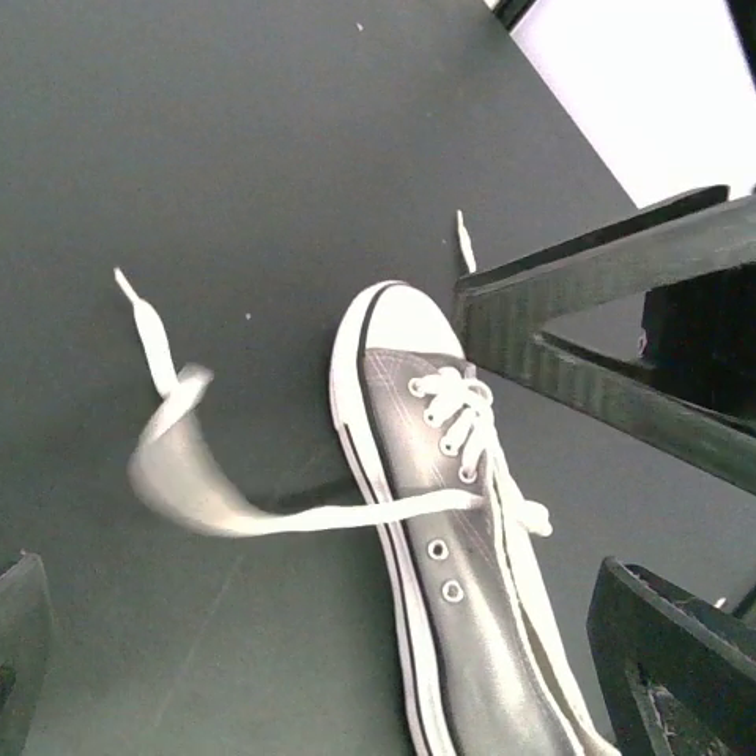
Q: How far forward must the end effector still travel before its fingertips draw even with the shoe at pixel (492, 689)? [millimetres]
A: 94 millimetres
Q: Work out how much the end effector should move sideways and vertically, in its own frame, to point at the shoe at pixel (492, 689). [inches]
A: 2.6 inches right / 5.6 inches down
